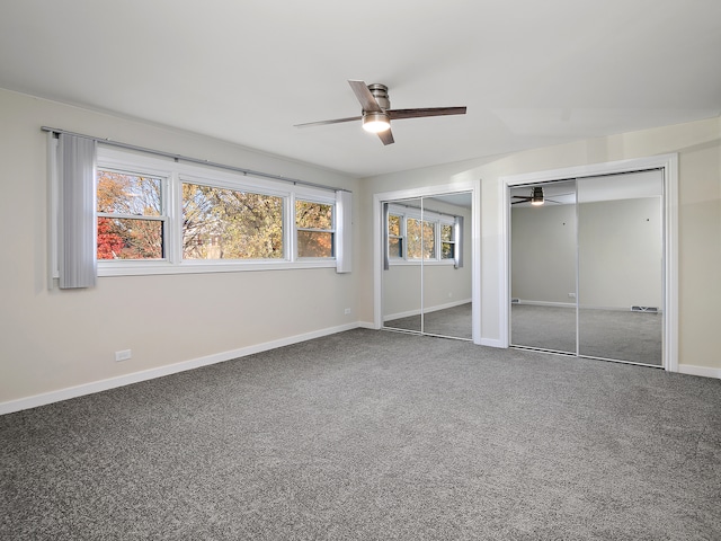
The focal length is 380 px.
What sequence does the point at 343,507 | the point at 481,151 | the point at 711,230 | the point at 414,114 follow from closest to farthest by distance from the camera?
the point at 343,507, the point at 414,114, the point at 711,230, the point at 481,151

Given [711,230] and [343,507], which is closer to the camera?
[343,507]

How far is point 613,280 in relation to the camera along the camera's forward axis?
14.3 ft

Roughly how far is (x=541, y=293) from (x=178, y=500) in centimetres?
441

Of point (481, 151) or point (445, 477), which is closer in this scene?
point (445, 477)

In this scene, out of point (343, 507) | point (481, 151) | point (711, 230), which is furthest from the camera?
point (481, 151)

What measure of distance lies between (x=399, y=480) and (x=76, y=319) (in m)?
3.08

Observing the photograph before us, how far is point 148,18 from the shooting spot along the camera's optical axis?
2111 mm

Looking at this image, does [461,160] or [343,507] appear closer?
[343,507]

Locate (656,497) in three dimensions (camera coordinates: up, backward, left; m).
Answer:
(-1.12, -1.85, -1.45)

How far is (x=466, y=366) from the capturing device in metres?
4.11

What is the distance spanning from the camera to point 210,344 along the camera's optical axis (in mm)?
4301

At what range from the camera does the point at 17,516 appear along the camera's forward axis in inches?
68.3

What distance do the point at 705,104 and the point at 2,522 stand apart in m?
5.58

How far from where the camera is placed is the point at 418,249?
19.4 ft

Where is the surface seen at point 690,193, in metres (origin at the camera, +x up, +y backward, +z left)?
(0.78, -3.79, -3.32)

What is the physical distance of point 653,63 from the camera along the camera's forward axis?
2.62 metres

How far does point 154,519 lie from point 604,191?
198 inches

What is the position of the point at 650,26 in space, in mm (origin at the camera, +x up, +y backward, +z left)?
(1425, -2195, -1695)

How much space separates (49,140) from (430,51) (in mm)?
3178

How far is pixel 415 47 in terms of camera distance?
243cm

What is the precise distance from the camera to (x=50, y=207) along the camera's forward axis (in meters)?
3.17

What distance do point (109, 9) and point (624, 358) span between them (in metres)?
5.39
